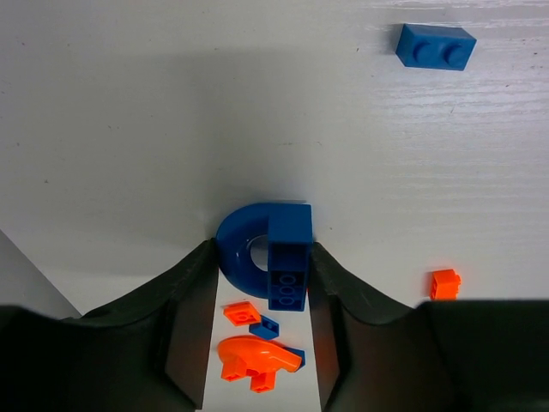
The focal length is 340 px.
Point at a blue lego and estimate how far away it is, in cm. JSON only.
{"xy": [425, 46], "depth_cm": 8.3}
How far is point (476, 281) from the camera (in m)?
0.17
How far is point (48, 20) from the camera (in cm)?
8.7
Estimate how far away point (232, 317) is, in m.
0.19
